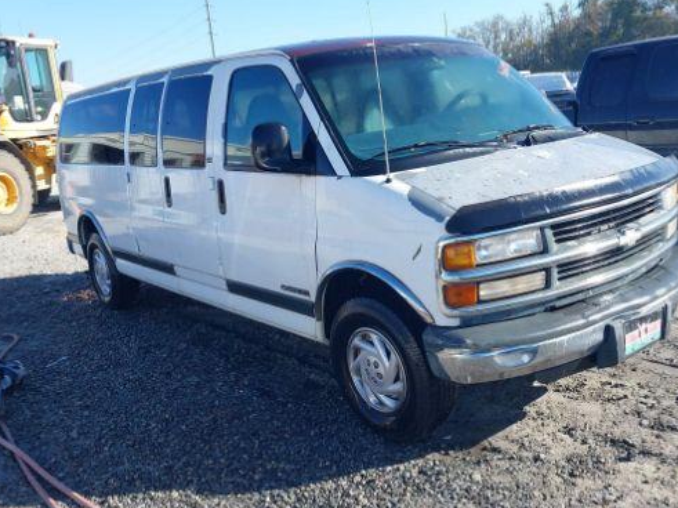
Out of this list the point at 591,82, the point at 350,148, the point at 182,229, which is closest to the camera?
the point at 350,148

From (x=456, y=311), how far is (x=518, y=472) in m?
0.89

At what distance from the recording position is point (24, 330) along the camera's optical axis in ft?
22.4

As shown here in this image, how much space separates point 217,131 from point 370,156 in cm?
138

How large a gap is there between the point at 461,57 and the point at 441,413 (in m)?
2.38

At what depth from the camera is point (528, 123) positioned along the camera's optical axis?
451 centimetres

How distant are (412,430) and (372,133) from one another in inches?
64.7

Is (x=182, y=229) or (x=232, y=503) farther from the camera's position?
(x=182, y=229)

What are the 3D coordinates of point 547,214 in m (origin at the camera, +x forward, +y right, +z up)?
(3.37, 0.97, 0.18)

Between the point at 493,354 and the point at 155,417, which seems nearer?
the point at 493,354

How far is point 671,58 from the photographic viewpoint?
806cm

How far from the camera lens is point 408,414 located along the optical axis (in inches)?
149

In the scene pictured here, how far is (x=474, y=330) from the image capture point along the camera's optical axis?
337 cm

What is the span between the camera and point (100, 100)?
6.90 m

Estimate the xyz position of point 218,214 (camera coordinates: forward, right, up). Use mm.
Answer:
(4927, -817, 267)

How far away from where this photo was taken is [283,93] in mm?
4347

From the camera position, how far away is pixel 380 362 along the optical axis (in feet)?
12.7

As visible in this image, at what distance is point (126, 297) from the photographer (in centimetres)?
710

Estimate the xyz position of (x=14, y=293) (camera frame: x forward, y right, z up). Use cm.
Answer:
(833, -374, -45)

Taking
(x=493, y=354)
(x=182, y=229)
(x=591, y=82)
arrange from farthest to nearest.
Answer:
(x=591, y=82)
(x=182, y=229)
(x=493, y=354)

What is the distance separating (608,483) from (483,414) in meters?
0.92

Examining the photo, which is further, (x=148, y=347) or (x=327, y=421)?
(x=148, y=347)

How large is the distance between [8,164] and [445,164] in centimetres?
1082
